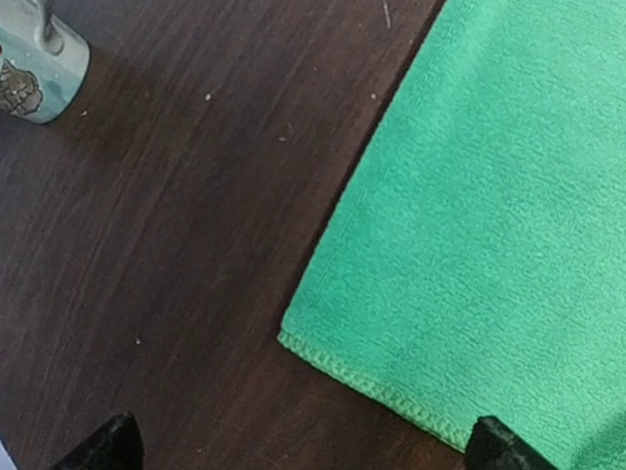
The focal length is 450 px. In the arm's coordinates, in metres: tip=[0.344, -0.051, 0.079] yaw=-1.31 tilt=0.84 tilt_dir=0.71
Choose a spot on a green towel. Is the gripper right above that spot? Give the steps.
Green towel: pixel (511, 267)
Going straight down, the gripper lands at: (386, 410)
Offset right in the image ≈ 0.047 m
Offset up in the image ≈ 0.048 m
Image right, in the arm's axes = (cos(yaw), sin(yaw)) = (cos(-1.31), sin(-1.31)) = (0.258, -0.966)
Image up, in the arm's axes = (-sin(yaw), cos(yaw)) = (0.966, 0.258)
Move = offset right × image right + offset up × image up = 0.047 × (0.258, -0.966) + 0.048 × (0.966, 0.258) = (0.058, -0.033) m
Goal = tip + move = (0.344, -0.051) + (0.058, -0.033) = (0.402, -0.084) m
Distance to move = √(0.058² + (-0.033)²) = 0.067 m
Lined up (within 0.02 m)? 0.067 ≥ 0.02, so no
